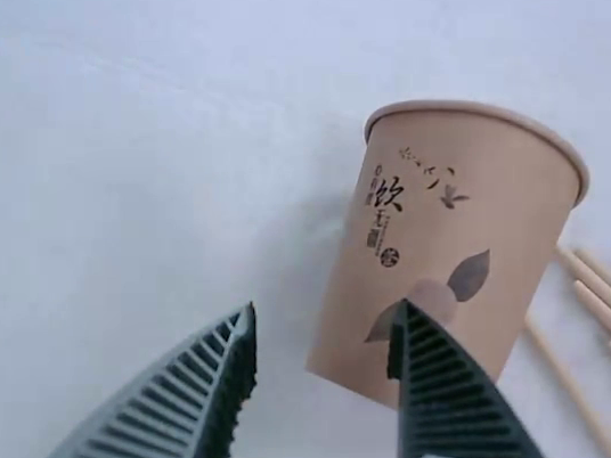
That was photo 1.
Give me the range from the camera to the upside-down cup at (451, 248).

142 mm.

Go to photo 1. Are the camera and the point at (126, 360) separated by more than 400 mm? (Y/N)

N

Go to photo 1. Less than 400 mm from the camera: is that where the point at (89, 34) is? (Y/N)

Y

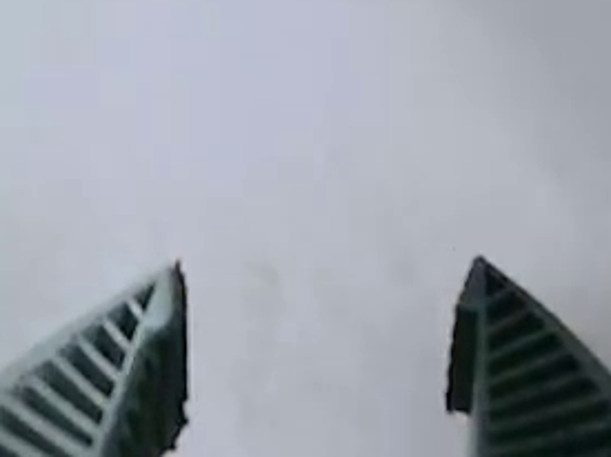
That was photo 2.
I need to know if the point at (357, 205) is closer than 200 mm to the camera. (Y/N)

N

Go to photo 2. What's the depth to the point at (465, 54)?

Looks like 304 mm.

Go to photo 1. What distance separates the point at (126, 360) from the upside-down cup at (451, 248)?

Around 117 mm, point to point.

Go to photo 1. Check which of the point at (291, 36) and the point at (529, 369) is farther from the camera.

I'd go with the point at (291, 36).

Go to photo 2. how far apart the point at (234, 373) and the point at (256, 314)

approx 17 mm

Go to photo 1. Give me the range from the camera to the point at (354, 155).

It's about 204 mm away.

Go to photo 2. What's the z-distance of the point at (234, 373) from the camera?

282 mm.

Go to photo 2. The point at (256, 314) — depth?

Close to 286 mm.

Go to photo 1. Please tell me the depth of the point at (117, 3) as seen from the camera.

Around 241 mm.

